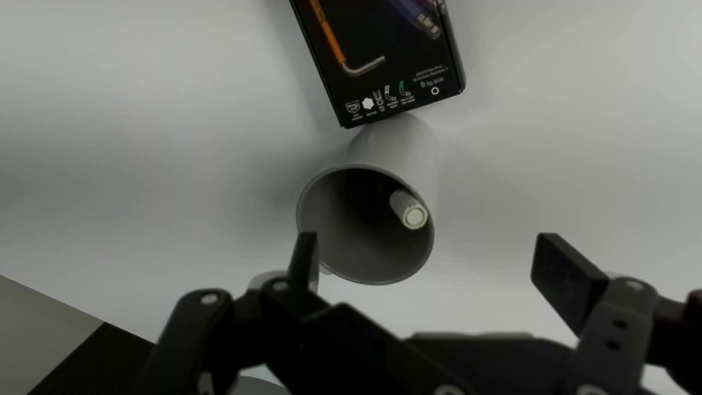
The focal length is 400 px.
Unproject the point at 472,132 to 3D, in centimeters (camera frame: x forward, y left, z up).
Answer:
(32.3, -9.6, 5.4)

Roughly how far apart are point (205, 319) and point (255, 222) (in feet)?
1.10

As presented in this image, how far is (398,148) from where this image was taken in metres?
0.25

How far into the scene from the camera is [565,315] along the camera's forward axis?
0.14m

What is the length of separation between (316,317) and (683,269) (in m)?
0.37

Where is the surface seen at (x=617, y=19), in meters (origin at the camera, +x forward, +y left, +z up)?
(0.264, -0.173, 0.118)

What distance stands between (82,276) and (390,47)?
1.753ft

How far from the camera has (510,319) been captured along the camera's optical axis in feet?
1.31

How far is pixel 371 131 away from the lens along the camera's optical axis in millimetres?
286

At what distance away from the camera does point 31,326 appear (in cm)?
86.8

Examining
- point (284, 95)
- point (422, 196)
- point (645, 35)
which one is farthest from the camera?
point (284, 95)

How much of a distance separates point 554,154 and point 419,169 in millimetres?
140

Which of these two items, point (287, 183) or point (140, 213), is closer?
point (287, 183)

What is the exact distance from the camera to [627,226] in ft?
1.07

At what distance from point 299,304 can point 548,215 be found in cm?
29.3

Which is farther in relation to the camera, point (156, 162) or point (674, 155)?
point (156, 162)

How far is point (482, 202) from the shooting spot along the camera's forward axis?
1.144 feet

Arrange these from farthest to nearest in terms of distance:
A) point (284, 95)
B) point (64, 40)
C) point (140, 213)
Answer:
point (140, 213)
point (64, 40)
point (284, 95)

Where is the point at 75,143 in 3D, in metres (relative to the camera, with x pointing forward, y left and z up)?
(0.447, 0.308, 0.063)

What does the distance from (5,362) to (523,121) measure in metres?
1.06

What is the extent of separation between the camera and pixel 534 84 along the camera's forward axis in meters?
0.29

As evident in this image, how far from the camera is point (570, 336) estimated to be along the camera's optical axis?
39.1cm

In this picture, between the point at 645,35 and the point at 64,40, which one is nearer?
the point at 645,35
